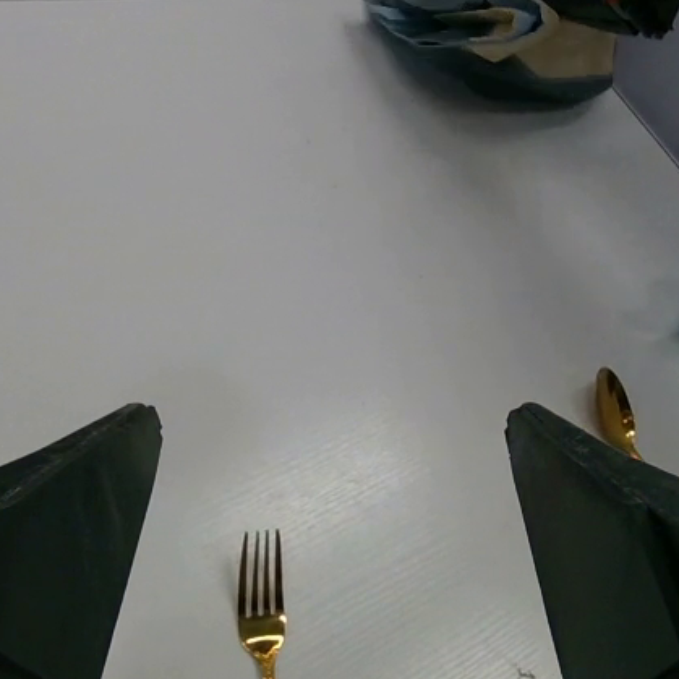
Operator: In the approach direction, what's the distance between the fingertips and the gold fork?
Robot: Around 1.8 centimeters.
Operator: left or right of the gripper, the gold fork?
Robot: Left.
